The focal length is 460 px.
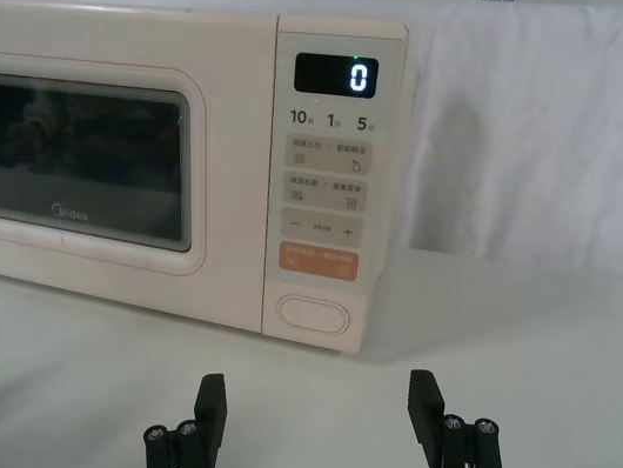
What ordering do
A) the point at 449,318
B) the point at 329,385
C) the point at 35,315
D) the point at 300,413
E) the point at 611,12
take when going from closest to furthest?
the point at 300,413 < the point at 329,385 < the point at 35,315 < the point at 449,318 < the point at 611,12

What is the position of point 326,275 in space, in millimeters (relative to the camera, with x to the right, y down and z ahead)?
(11, 31, 344)

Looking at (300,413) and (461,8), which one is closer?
(300,413)

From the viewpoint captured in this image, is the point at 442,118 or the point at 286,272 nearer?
the point at 286,272

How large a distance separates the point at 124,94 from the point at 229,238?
0.426 ft

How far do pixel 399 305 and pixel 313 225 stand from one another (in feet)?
0.584

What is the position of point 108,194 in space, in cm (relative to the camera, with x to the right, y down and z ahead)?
(-16.5, -3.2, 37.0)

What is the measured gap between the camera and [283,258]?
1.137 feet

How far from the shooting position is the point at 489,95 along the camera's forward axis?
60.0 cm

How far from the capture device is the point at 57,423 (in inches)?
11.39

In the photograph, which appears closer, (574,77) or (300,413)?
(300,413)

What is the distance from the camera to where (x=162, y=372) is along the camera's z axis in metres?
0.343

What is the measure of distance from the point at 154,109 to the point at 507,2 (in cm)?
46.9

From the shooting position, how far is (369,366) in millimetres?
375

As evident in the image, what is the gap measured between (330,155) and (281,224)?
2.46 inches

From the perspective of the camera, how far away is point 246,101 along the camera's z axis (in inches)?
12.24

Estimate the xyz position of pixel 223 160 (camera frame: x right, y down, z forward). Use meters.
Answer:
(-0.063, -0.053, 0.331)

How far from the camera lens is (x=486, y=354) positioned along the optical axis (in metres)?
0.404

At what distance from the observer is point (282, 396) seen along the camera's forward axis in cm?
33.3

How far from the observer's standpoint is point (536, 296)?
510 millimetres

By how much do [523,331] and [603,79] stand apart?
0.342 m

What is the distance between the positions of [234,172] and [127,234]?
4.64 inches

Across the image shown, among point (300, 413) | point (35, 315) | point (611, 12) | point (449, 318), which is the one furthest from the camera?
point (611, 12)
